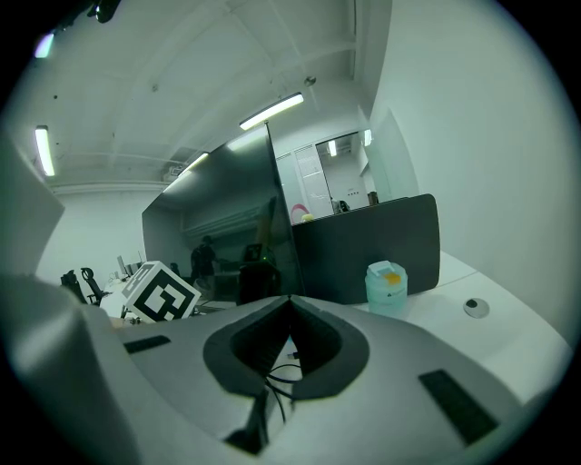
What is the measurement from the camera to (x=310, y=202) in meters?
2.617

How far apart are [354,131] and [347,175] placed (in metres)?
3.034

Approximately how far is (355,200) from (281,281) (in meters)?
5.528

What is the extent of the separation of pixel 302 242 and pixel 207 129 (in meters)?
3.725

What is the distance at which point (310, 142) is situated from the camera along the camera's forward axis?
2.410 metres

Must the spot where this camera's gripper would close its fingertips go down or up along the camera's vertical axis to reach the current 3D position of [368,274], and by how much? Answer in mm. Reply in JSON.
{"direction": "down", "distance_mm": 35}

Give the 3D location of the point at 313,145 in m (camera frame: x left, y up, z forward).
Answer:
(-0.453, 1.658, 2.408)

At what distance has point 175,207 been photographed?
1.038ft

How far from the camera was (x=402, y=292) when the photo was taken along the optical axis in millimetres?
189

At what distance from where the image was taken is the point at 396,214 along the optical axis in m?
0.254

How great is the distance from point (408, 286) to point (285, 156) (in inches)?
115.40

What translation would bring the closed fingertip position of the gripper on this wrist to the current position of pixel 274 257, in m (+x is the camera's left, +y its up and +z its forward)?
(0.019, 0.008, 0.117)

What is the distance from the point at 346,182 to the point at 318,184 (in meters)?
3.141

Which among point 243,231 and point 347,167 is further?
point 347,167

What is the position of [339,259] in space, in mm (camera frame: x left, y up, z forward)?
(-118, -69, 313)

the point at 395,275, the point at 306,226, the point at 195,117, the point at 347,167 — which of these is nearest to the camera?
the point at 395,275

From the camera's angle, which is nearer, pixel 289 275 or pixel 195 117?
pixel 289 275

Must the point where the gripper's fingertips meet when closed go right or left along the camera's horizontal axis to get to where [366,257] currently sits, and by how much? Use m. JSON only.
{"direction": "right", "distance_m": 0.183}

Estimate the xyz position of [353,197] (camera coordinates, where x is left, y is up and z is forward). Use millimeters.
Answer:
(-2453, 1285, 4972)

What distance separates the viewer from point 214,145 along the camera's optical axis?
10.067ft

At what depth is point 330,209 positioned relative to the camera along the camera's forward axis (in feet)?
8.247

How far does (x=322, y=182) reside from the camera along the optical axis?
8.135 feet

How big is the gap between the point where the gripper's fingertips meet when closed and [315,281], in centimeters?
26.1

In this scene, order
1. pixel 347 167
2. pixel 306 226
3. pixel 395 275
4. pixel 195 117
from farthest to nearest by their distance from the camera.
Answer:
1. pixel 347 167
2. pixel 195 117
3. pixel 306 226
4. pixel 395 275

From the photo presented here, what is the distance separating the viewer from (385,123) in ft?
4.859

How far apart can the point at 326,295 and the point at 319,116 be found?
10.347 feet

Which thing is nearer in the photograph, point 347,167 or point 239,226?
point 239,226
